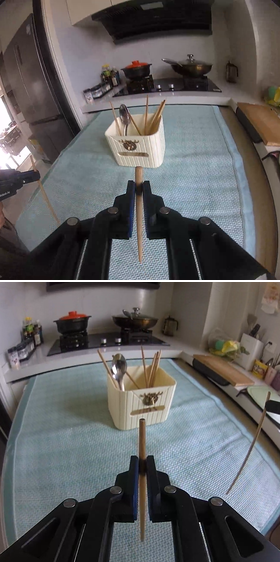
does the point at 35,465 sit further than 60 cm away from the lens Nope
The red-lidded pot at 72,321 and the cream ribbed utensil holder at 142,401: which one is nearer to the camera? The cream ribbed utensil holder
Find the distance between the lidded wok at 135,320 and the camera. 76.3 cm
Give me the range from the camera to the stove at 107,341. 82.9 cm
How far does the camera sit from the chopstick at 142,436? 14.0 cm
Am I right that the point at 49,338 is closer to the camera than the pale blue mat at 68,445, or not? Nope
